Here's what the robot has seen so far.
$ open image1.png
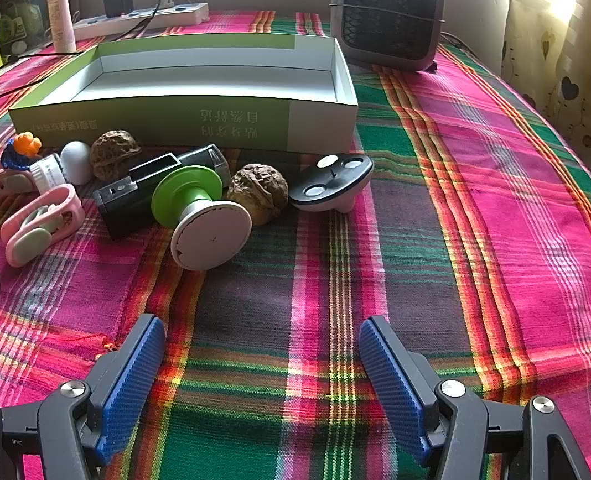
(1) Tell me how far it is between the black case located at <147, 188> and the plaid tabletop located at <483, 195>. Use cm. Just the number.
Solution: 19.2
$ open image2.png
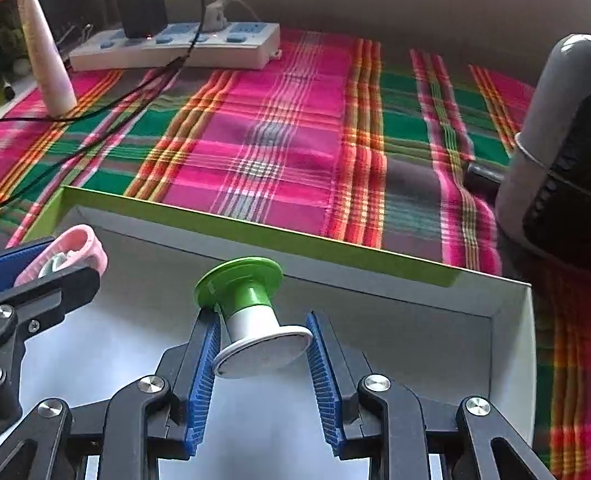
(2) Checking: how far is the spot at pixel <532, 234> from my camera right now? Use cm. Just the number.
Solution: 15.9
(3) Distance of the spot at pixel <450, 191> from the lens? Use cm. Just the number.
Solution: 20.1
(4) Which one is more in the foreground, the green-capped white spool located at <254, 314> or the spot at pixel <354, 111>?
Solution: green-capped white spool located at <254, 314>
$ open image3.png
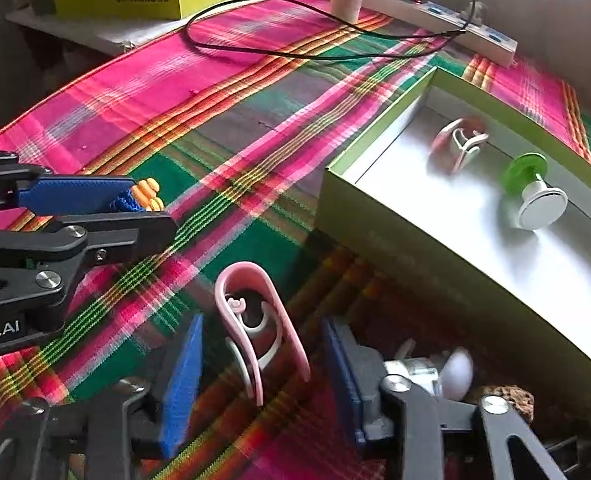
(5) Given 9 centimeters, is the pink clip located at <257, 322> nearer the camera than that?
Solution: No
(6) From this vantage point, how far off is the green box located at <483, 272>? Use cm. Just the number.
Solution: 10.6
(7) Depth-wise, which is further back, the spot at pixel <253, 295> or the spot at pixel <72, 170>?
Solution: spot at pixel <72, 170>
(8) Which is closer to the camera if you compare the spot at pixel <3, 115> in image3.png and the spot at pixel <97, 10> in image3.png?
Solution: spot at pixel <97, 10> in image3.png
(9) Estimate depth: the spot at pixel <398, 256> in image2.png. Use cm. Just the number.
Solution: 13.4
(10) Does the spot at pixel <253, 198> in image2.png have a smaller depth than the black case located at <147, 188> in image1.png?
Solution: No
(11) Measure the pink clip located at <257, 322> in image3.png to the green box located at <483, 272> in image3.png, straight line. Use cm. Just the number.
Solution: 8.3
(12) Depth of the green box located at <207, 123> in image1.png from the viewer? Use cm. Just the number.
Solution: 18.5
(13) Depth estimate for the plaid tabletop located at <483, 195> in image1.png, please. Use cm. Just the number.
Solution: 19.1
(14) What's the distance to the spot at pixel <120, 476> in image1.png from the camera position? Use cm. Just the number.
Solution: 8.1
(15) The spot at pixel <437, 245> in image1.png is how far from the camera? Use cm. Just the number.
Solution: 16.1
